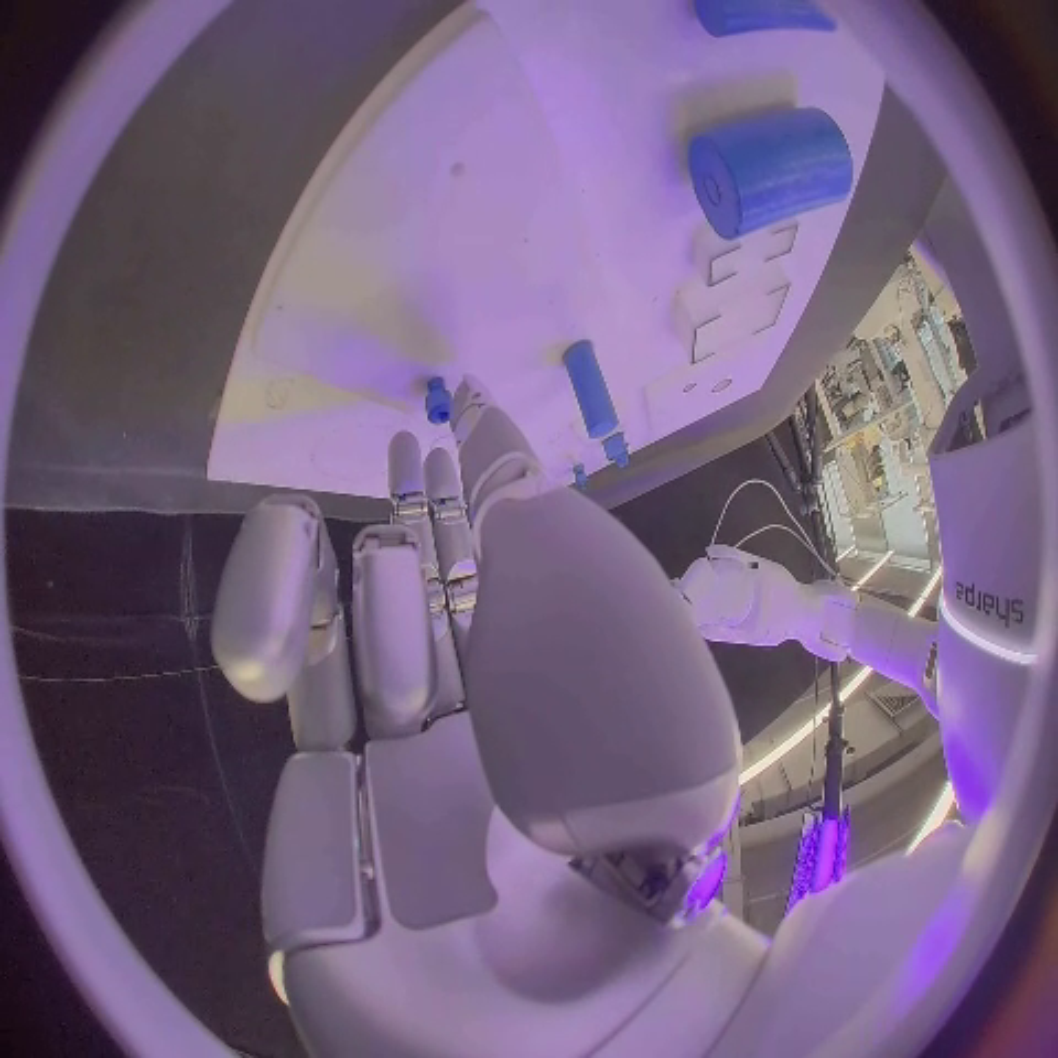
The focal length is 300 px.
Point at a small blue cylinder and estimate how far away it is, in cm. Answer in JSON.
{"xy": [583, 364], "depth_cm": 14.1}
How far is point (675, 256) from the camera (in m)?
0.112
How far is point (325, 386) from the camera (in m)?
0.126
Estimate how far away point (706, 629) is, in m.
0.343
